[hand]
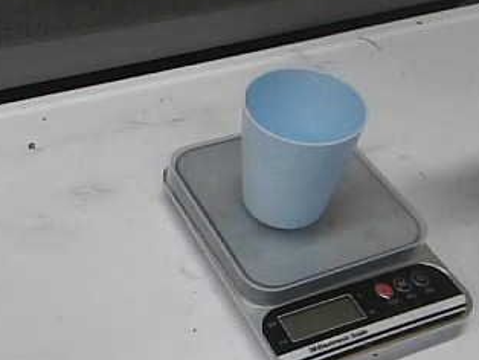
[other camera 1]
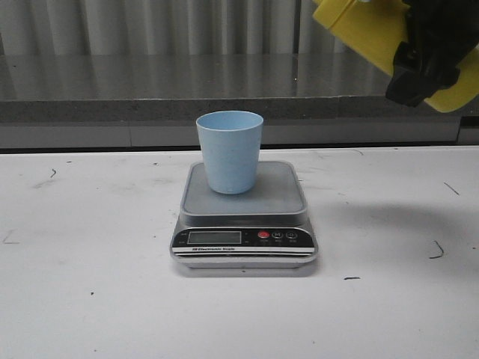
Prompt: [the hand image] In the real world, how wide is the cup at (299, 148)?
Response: Somewhere near 68 mm.

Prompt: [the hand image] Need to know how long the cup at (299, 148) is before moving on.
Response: That's around 99 mm.

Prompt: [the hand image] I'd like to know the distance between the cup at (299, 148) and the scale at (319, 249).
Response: They're about 85 mm apart.

